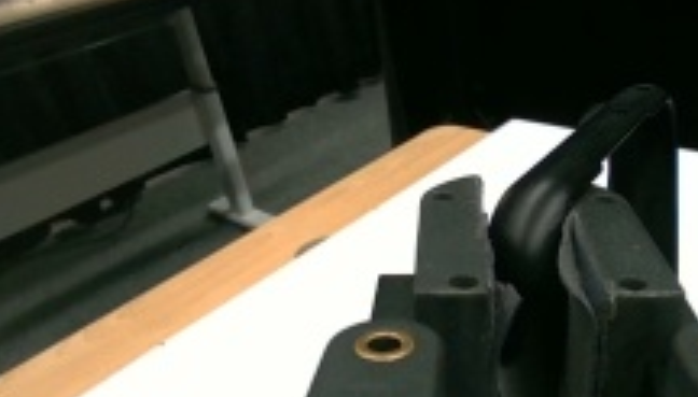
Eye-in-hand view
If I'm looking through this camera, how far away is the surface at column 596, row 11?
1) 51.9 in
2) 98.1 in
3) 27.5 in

1

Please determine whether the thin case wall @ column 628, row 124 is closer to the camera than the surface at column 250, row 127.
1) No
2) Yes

2

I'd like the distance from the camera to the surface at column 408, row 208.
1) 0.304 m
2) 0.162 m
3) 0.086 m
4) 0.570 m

4

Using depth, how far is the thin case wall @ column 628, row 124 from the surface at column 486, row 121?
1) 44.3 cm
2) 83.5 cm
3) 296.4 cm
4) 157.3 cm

4

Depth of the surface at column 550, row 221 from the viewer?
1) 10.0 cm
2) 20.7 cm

1

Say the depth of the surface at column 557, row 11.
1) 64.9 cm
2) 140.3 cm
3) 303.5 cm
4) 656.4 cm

2

